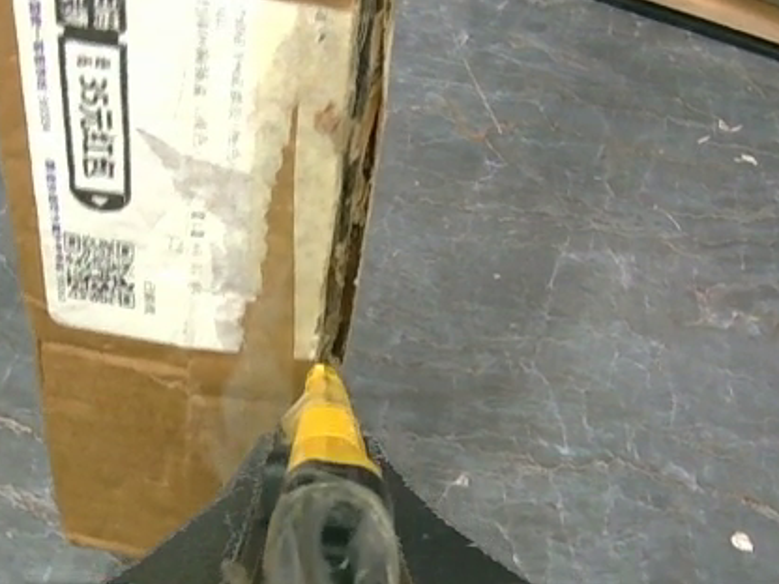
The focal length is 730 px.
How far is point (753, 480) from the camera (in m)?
0.265
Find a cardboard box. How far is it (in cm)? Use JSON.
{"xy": [188, 53], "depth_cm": 13.3}
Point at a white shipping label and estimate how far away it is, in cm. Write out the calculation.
Location: (154, 98)
Opposite edges: (30, 148), (271, 176)
Span in pixels = √((271 − 30)² + (176 − 148)²) = 243 px
Actual span ≈ 4.9 cm
Distance from the camera = focal length × actual span ÷ span in pixels = 730 × 4.9 ÷ 243 = 14.7 cm
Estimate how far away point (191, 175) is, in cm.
14.6
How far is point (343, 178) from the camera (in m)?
0.149
